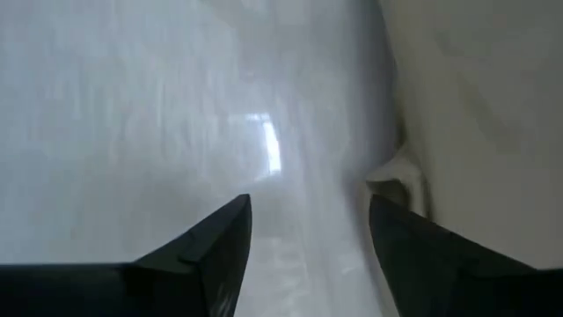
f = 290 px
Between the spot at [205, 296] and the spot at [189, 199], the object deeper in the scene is the spot at [189, 199].
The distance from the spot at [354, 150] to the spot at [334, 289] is 3.8 inches.
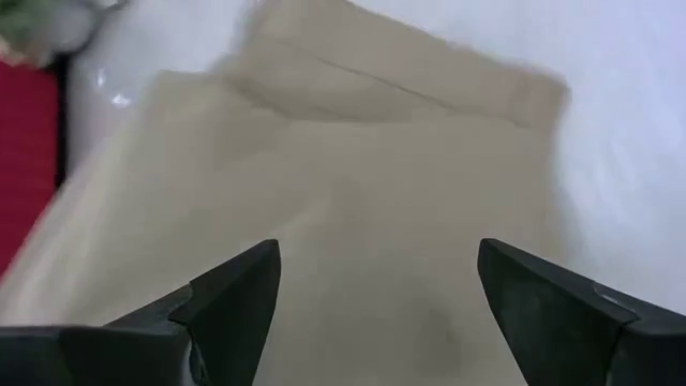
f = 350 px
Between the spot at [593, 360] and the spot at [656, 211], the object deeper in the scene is the spot at [656, 211].
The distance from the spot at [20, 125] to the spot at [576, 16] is 24.3 inches.
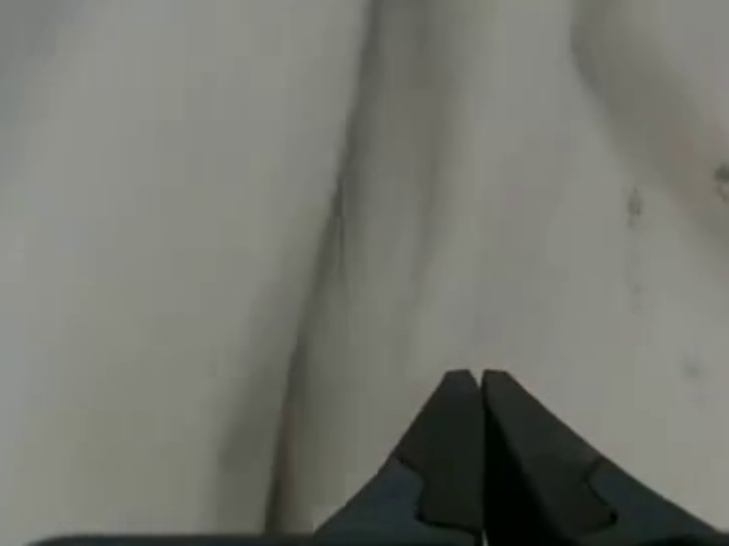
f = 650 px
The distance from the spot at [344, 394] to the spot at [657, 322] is 3.5 inches.
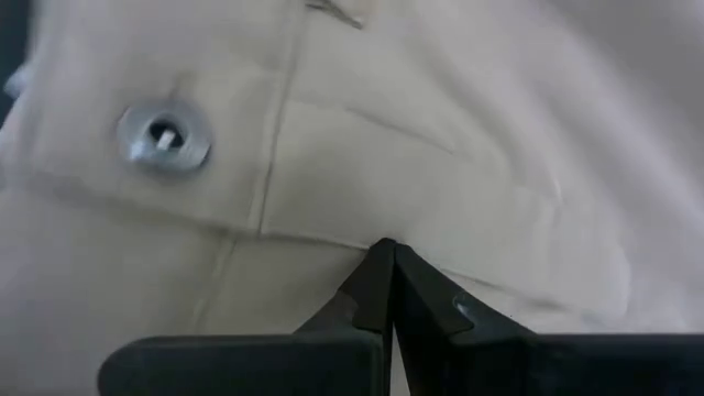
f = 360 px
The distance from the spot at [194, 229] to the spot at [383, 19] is 3.5 inches.
